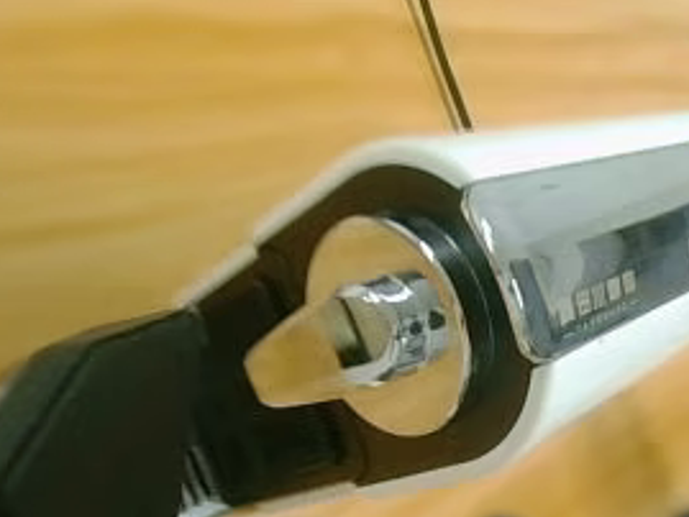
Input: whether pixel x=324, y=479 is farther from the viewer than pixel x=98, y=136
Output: No
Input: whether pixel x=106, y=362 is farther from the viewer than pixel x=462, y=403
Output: No
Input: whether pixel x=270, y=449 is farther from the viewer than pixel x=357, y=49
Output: No
